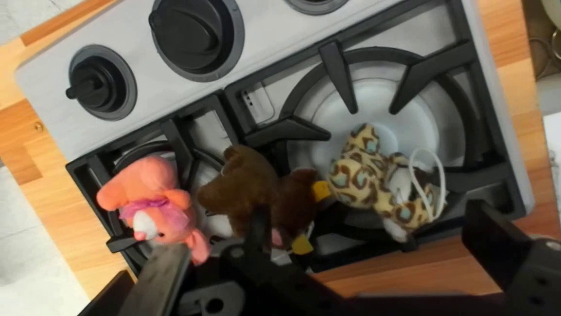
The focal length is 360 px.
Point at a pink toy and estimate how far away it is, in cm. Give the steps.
Location: (155, 192)
Edge pixels: (137, 241), (184, 191)
Size in the image = sqrt((184 - 137)^2 + (241 - 191)^2) = 69 px
Physical size ≈ 4.3 cm
Distance = focal length * physical size / size in the image = 360 * 4.3 / 69 = 22.4 cm
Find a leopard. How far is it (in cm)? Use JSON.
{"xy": [359, 179], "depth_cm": 17.6}
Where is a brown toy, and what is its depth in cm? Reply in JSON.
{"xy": [247, 179], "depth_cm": 19.3}
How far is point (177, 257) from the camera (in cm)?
11.0
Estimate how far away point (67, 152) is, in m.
0.27
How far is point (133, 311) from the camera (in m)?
0.09
